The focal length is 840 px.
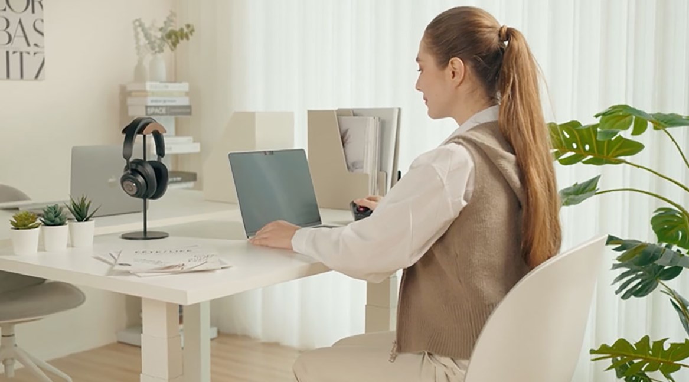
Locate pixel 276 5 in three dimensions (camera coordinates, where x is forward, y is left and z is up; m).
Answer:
(3.98, 0.32, 0.88)

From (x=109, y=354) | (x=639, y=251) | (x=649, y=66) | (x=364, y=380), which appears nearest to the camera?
(x=364, y=380)

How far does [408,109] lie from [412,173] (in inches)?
78.1

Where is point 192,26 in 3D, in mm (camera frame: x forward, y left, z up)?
(4238, 768, 828)

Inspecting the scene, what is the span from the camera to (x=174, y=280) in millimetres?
1680

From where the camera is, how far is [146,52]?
13.7 ft

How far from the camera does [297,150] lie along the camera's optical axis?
233cm

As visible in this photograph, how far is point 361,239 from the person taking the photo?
5.65 feet

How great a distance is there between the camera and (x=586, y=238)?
3207 millimetres

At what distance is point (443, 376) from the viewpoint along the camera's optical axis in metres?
1.71

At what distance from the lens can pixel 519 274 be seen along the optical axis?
1.75 metres

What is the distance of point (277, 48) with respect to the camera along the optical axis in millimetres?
3996

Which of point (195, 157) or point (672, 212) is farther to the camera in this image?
point (195, 157)

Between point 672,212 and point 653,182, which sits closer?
point 672,212

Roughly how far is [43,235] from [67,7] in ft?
7.01

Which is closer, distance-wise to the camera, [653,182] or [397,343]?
[397,343]

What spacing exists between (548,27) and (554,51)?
0.32 feet

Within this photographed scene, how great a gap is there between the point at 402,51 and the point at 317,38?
46cm

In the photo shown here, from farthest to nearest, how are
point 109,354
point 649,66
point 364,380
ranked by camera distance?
point 109,354
point 649,66
point 364,380

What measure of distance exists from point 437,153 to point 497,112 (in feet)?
0.68

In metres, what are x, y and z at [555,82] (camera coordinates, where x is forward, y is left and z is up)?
(3.22, -0.81, 0.42)

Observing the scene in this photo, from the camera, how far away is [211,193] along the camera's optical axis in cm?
290

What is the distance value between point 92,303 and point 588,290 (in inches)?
115
